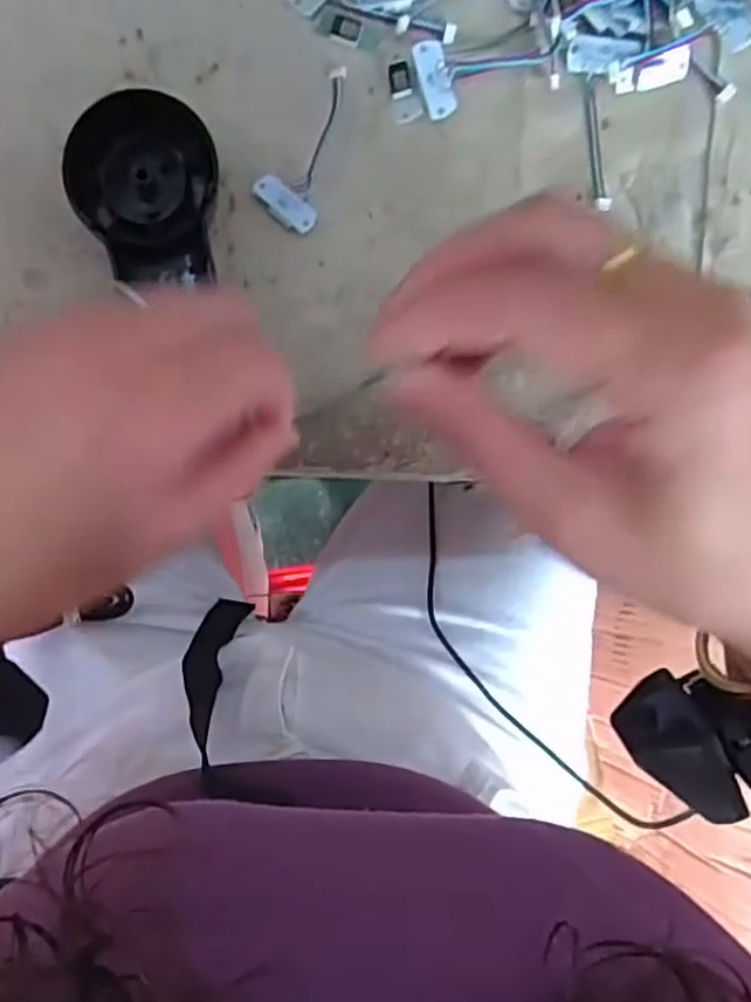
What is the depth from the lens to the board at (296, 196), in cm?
33.6
